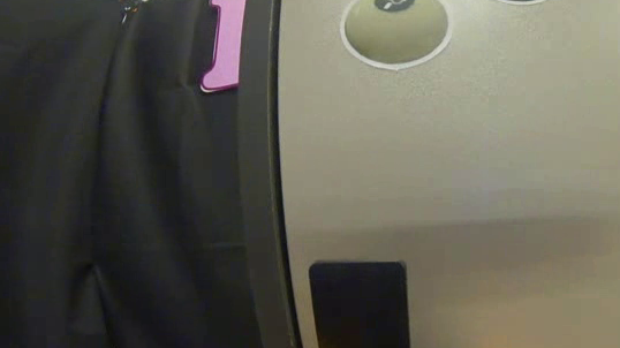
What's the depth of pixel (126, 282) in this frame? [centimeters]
Roughly 78.0 cm from the viewpoint.
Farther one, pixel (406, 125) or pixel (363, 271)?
Probably pixel (406, 125).
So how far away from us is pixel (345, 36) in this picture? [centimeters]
14.1 cm from the camera.
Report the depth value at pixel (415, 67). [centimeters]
Depth: 13.1 cm.
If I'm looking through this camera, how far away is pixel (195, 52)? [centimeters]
It's roughly 84.7 cm from the lens.
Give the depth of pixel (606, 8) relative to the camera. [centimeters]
Estimated at 10.6 cm.
